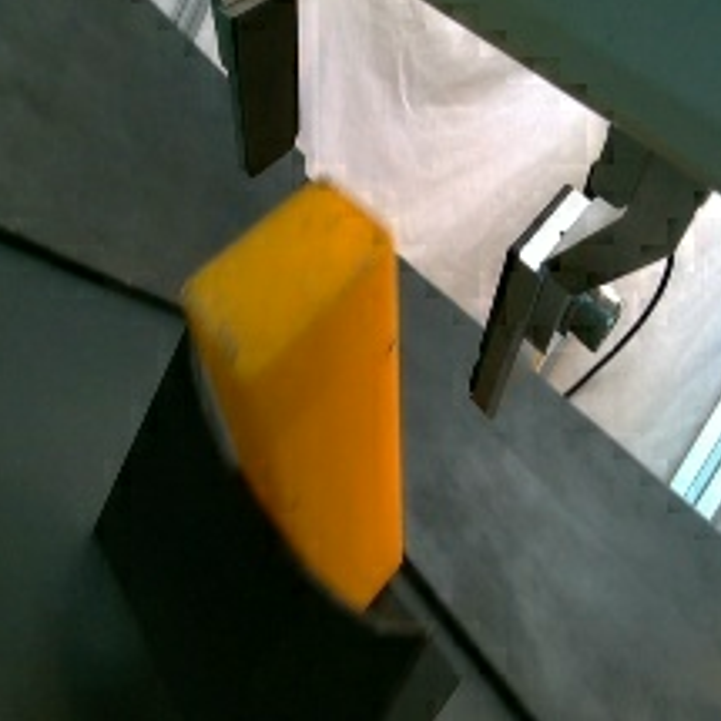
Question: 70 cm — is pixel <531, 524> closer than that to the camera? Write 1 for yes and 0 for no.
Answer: 1

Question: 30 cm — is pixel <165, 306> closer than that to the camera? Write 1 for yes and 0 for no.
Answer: 0

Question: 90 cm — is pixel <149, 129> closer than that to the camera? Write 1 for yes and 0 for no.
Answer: 1

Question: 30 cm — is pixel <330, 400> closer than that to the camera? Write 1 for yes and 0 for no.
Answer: 1

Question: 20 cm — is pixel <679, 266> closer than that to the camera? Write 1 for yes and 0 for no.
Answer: 0

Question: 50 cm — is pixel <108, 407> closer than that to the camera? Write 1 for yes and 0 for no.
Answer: 1

